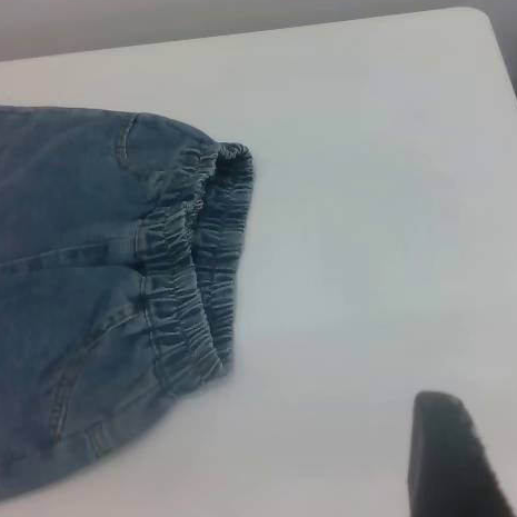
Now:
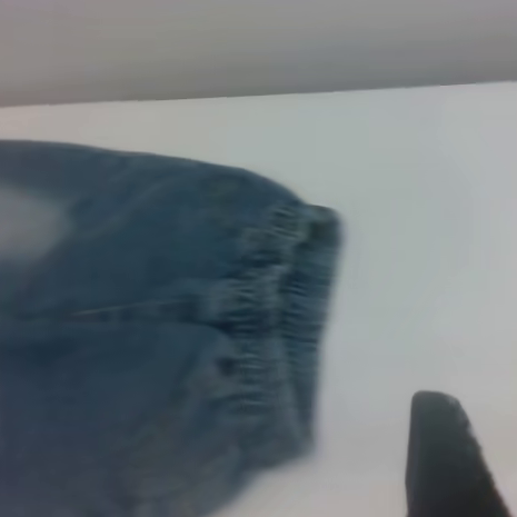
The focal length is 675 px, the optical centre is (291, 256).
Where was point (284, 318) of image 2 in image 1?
[197, 252]
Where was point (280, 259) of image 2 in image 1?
[191, 197]
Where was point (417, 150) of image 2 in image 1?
[322, 84]
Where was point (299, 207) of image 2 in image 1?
[208, 145]
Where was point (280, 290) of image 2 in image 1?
[192, 227]
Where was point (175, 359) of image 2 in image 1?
[87, 301]
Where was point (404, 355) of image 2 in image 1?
[315, 276]
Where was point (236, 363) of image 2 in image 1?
[149, 299]
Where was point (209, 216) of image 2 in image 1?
[117, 161]
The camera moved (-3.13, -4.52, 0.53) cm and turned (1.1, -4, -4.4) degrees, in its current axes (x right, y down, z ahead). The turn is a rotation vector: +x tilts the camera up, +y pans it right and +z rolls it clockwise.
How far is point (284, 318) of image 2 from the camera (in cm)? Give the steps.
Match in image 1: (197, 252)
Lens distortion: small
Without the rotation = (197, 252) rotated by (-1.1, 4, 4.4) degrees = (245, 260)
Disparity in y = 260 - 318 = -58 px
Pixels from centre = 260 - 256 = 4 px
Depth = (focal length * move down - pixels from centre * move ahead) / disparity = (675 * (-4.52) - 4 * 0.53) / (-58) = (-3051 - 2.12) / (-58) = -3053.12 / (-58) = 52.6 cm
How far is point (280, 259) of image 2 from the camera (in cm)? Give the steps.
Match in image 1: (191, 197)
Lens distortion: small
Without the rotation = (191, 197) rotated by (-1.1, 4, 4.4) degrees = (243, 205)
Disparity in y = 205 - 259 = -54 px
Pixels from centre = 205 - 256 = -51 px
Depth = (focal length * move down - pixels from centre * move ahead) / disparity = (675 * (-4.52) - (-51) * 0.53) / (-54) = (-3051 - (-27.03)) / (-54) = -3023.97 / (-54) = 56.0 cm
